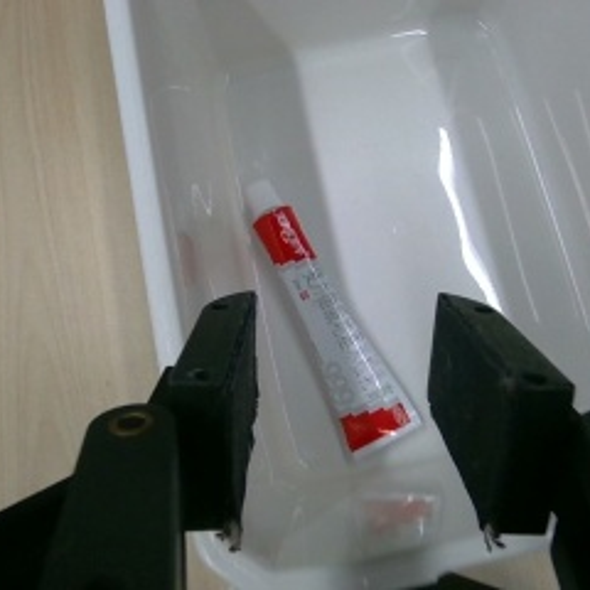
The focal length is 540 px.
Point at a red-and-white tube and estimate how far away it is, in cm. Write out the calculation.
Pixel: (377, 414)
Edges: (246, 197), (388, 441)
Span in the image = √((388 − 246)² + (441 − 197)²) = 282 px
Actual span ≈ 13.6 cm
Distance = focal length × actual span / span in the image = 540 × 13.6 / 282 = 26.0 cm
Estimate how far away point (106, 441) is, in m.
0.064
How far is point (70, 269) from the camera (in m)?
0.276
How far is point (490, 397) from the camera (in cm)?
7.7
